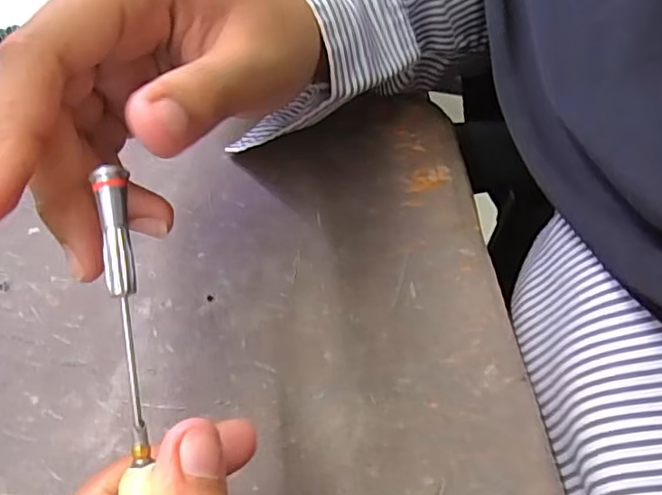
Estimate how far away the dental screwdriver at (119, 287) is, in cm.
13.2
